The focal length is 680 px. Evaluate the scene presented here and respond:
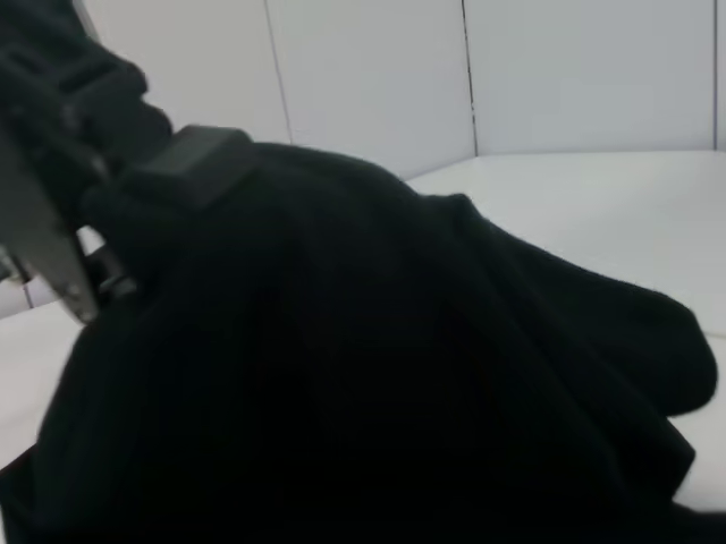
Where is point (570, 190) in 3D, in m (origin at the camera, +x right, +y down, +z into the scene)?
(0.255, -0.105, 0.881)

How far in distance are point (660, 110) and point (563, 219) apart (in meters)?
0.364

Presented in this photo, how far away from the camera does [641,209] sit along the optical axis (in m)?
0.740

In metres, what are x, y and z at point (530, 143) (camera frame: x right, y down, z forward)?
(0.272, -0.221, 1.169)

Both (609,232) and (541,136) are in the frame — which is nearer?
(609,232)

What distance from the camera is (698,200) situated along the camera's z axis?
0.740m

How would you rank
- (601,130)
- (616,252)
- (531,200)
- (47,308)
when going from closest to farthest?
(616,252) → (47,308) → (531,200) → (601,130)

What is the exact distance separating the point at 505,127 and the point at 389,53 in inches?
9.74

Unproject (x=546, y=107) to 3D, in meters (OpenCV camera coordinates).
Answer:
(0.287, -0.271, 1.125)

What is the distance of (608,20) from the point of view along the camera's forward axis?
1.005 metres

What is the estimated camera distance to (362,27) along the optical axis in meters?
1.041

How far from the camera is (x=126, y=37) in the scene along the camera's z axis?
80.1 centimetres

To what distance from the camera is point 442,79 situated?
1173mm

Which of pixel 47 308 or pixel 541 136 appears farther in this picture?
pixel 541 136

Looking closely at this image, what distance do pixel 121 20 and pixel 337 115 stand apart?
0.340 meters

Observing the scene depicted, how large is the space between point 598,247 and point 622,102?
1.606ft

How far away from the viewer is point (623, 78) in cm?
102.0

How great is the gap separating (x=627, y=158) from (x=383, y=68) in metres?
0.394

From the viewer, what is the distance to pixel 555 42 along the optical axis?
1074mm

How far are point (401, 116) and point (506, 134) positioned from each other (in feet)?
0.658

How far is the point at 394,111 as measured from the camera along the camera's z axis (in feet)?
3.647

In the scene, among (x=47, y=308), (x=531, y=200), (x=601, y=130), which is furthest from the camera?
(x=601, y=130)

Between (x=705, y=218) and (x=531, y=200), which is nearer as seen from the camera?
(x=705, y=218)
